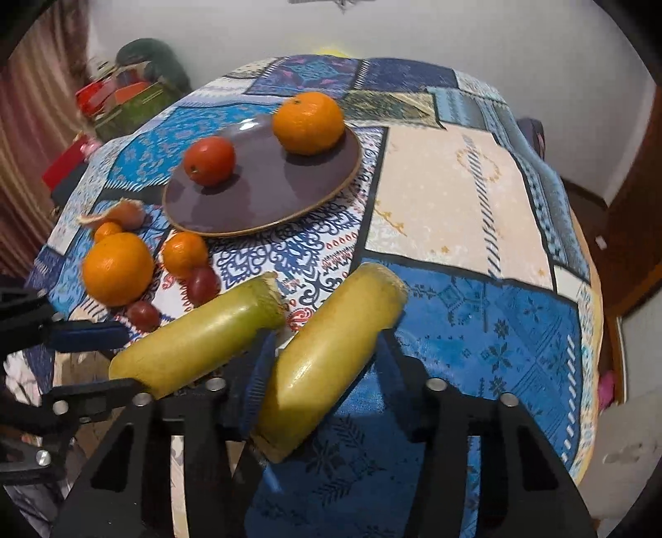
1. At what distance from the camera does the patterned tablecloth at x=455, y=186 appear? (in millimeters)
207
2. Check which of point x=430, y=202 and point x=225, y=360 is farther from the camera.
point x=430, y=202
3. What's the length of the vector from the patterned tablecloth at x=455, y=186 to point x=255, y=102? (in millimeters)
391
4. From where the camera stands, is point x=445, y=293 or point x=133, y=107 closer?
point x=445, y=293
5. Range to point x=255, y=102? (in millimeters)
388
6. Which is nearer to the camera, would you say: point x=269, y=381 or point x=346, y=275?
point x=269, y=381
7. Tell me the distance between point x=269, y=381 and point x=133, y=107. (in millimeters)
1622
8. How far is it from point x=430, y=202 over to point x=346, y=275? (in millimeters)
102
